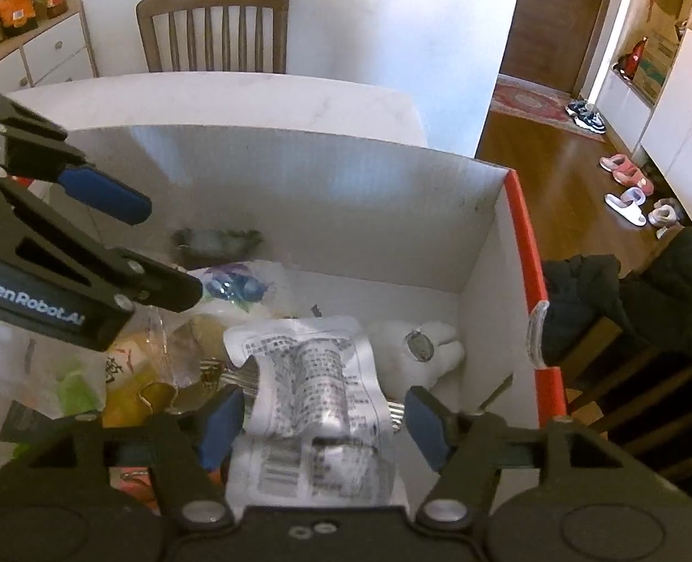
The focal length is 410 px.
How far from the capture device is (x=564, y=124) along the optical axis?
2.00 m

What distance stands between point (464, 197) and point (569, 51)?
8.961 feet

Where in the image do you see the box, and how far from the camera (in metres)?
(335, 186), 0.215 metres

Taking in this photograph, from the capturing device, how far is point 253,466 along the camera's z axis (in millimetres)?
121

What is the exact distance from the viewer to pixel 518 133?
1893 mm

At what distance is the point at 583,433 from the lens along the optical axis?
75 millimetres

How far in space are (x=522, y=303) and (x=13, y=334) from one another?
19.0cm

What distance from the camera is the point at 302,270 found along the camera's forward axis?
264mm

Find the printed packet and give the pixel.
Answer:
[319, 390]

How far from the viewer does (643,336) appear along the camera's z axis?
371mm

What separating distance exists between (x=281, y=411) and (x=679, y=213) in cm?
209.3

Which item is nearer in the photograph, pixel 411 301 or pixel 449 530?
pixel 449 530

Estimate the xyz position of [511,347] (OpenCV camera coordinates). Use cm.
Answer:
(6.7, 2.6, 15.4)

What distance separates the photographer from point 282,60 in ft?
3.14

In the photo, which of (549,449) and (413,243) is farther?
(413,243)

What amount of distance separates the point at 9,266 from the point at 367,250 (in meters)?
0.20

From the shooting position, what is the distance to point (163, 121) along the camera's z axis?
38.1 centimetres

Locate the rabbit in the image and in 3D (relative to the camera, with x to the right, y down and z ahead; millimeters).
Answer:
(423, 351), at (41, 37, 209)

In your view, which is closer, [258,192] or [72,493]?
[72,493]

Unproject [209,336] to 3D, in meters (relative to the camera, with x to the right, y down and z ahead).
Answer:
(-0.063, 0.025, 0.180)
